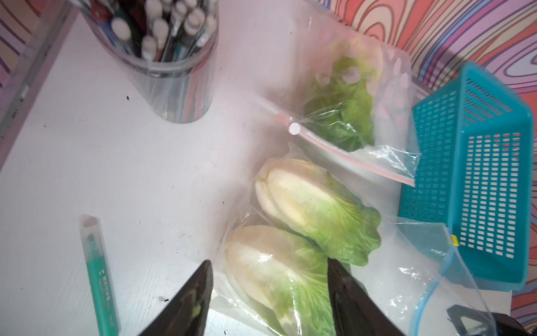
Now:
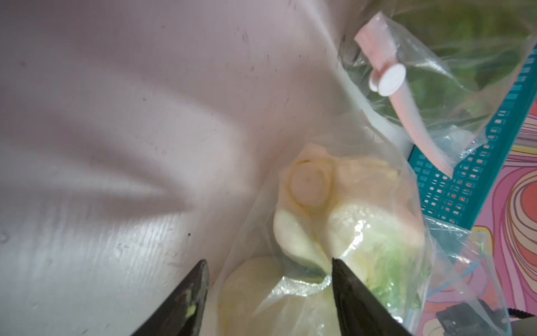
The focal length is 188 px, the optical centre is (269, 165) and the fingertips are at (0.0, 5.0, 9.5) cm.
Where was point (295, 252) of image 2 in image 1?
[270, 212]
